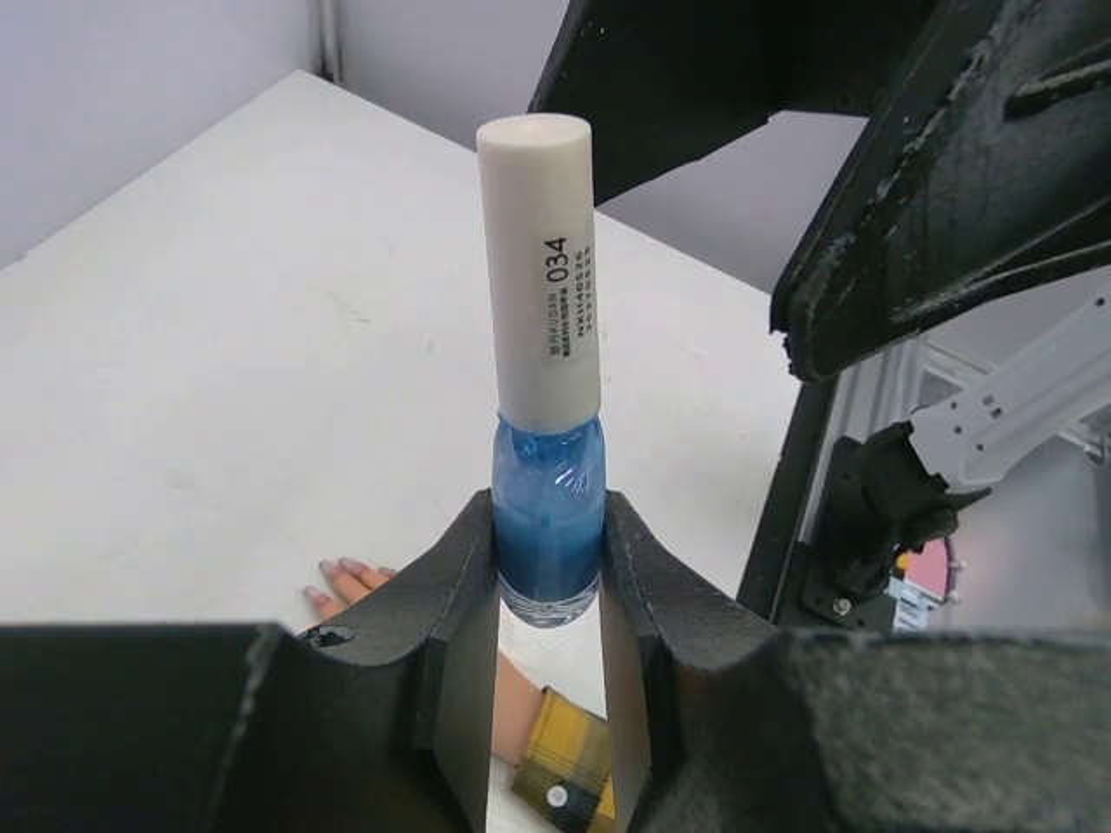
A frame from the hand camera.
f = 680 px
The distance from the camera to the small blue bottle at 533,157 is 8.1 cm.
A gripper closing on the small blue bottle at 533,157 needs an opening of about 1.5 cm.
